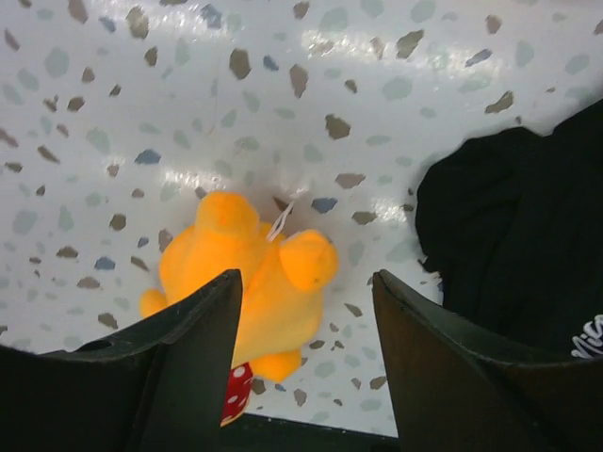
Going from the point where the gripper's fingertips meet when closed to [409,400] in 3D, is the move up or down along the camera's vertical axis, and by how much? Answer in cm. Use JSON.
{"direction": "down", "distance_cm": 2.5}

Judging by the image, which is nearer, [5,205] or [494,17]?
[494,17]

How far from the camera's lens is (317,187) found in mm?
274

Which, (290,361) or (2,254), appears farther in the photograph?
(2,254)

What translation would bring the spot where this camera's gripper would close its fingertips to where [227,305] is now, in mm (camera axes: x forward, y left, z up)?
(-27, 26, -7)

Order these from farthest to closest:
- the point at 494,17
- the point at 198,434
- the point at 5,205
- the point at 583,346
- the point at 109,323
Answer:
the point at 109,323 > the point at 5,205 > the point at 583,346 > the point at 494,17 > the point at 198,434

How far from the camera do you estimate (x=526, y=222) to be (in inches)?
9.75

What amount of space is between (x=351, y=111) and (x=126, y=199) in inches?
7.21

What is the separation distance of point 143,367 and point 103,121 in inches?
10.16

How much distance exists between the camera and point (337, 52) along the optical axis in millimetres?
240

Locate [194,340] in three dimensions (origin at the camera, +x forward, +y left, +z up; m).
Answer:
(0.089, 0.028, -0.026)

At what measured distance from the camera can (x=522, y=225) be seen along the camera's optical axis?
24.9 centimetres

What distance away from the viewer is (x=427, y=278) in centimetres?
29.4

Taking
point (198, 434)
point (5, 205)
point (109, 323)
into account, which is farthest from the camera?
point (109, 323)

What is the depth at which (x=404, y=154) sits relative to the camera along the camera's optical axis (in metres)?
0.261

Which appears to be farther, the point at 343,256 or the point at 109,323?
the point at 109,323

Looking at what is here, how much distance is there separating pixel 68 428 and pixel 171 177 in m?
0.249

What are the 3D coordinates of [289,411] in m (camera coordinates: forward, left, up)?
(0.353, 0.018, -0.172)

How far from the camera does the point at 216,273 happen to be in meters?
0.216

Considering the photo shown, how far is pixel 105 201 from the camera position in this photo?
11.34 inches

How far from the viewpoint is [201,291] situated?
0.116 meters

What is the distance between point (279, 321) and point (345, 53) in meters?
0.177

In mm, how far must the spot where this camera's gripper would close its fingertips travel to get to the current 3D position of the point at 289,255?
76

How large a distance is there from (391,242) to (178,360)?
0.745ft

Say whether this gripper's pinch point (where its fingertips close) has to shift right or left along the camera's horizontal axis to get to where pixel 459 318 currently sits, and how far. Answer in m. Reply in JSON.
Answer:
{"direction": "right", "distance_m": 0.038}

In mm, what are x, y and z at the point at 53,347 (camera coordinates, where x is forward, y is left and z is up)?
(344, 240, -109)

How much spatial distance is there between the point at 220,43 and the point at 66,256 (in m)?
0.216
